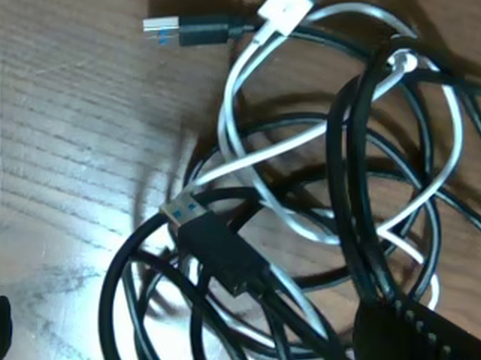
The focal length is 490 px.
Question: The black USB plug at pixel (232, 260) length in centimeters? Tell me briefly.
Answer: It's about 3.9 centimetres long.

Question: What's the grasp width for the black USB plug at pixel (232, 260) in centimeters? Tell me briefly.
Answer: That'd be about 1.3 centimetres.

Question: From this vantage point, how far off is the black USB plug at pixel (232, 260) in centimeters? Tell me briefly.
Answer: 14.5 centimetres.

